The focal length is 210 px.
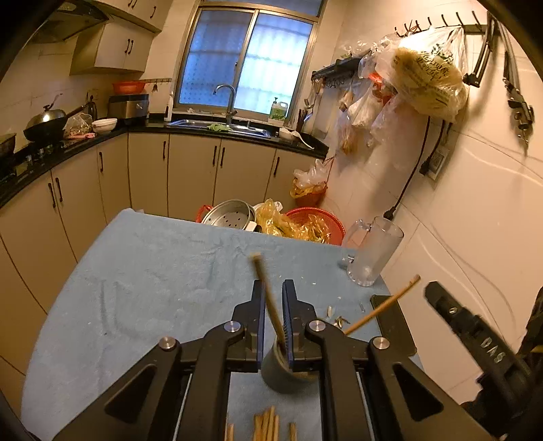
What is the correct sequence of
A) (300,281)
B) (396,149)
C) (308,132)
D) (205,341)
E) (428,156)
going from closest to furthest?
(205,341), (300,281), (428,156), (396,149), (308,132)

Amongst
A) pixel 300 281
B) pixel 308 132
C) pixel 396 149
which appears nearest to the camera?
pixel 300 281

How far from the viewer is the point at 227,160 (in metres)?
1.29

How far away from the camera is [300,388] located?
8.11 inches

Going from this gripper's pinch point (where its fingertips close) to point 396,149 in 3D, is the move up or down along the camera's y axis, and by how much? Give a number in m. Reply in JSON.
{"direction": "up", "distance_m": 0.291}

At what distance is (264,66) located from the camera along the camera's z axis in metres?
1.46

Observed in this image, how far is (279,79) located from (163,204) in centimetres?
151.5

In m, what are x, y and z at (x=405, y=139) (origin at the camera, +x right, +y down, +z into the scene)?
(0.409, -0.288, 0.493)

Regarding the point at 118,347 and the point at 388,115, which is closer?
the point at 118,347

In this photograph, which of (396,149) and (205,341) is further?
(396,149)

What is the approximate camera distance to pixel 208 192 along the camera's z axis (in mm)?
1416

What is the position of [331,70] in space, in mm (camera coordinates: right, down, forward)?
(378, -1034, 986)

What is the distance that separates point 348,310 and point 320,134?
1.42 meters

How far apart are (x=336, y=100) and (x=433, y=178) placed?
1.01m

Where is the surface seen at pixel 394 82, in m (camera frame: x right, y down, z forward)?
(0.332, -0.408, 0.378)

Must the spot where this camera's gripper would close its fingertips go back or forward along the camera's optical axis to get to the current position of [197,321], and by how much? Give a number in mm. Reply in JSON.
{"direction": "forward", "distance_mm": 154}

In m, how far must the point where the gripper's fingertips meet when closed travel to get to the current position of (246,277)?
0.26

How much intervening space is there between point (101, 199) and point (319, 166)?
1.36 meters

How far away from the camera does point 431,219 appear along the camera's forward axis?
1.492 feet

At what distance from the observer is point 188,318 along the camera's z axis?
285mm

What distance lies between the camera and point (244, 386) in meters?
0.22

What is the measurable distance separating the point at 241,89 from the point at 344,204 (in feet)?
4.80

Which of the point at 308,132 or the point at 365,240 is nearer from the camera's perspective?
the point at 365,240

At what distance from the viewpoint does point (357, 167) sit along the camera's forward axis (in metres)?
0.90

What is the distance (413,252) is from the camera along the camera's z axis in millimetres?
511

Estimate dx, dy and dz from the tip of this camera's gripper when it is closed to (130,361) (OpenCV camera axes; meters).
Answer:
(-0.191, 0.139, 0.064)

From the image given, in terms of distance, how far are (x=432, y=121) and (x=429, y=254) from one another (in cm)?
40.1
